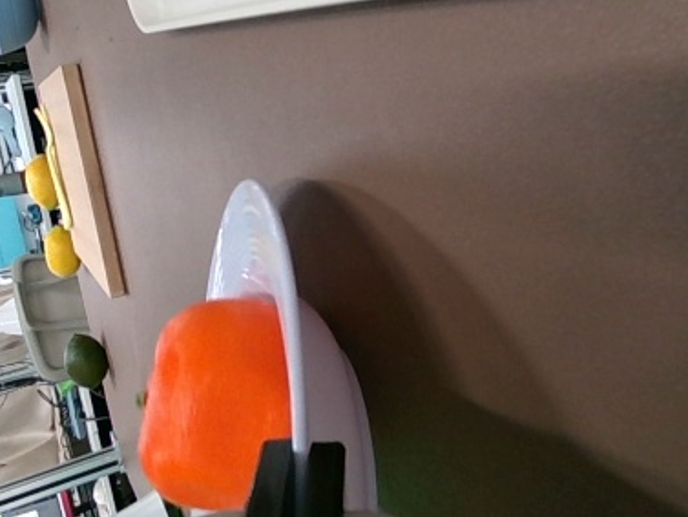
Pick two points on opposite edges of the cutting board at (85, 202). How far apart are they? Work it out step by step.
Actual size ~ 23.9 cm
Opposite edges: (57, 70), (104, 290)
Apparent size = sqrt((104 - 57)**2 + (290 - 70)**2) = 225 px
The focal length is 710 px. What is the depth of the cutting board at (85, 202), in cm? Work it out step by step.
Depth = focal length * actual size / apparent size = 710 * 23.9 / 225 = 75.4 cm
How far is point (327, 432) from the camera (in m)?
0.17
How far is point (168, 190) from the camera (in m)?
0.45
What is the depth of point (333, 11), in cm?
20.4
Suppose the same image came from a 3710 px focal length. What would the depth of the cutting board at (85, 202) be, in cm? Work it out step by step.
Depth = focal length * actual size / apparent size = 3710 * 23.9 / 225 = 394.1 cm
